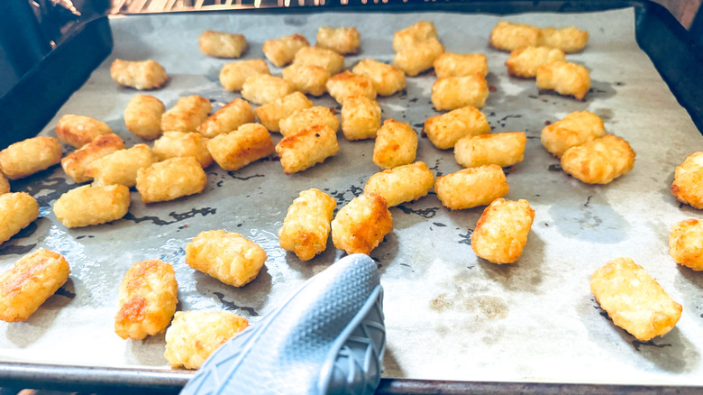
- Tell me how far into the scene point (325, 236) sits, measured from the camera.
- It's about 0.234 meters away.
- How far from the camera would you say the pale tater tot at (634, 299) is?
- The depth is 0.200 meters.
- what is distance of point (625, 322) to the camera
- 0.198 meters.
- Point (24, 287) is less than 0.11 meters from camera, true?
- No.
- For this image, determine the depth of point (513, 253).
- 0.221 meters.
